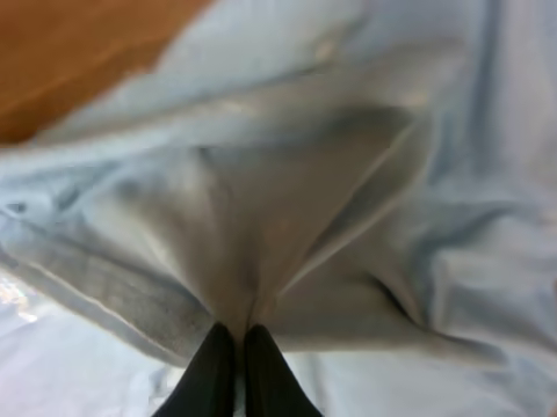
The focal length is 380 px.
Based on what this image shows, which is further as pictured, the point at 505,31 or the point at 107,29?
the point at 107,29

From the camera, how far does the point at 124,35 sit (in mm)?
186

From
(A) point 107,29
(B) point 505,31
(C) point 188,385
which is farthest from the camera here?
(A) point 107,29

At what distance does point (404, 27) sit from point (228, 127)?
0.089 m

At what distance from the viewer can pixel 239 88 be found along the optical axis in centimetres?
18.4

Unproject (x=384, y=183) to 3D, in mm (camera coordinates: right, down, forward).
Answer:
(48, -12, 179)

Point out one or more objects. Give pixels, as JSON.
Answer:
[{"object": "cloth", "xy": [253, 220]}]

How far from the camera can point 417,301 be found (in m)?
0.187

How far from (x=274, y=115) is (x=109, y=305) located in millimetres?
132

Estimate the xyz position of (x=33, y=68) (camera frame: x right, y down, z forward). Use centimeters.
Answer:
(-14.0, -8.0, 19.9)

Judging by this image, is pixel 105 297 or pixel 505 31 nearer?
pixel 505 31

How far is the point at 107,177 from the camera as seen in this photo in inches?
7.42

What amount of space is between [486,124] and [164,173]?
15.0cm

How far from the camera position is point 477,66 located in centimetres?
16.9

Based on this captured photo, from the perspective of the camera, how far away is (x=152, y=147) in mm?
182

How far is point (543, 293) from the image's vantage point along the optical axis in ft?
0.628

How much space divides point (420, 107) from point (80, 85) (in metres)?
0.176

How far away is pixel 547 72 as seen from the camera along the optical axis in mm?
166
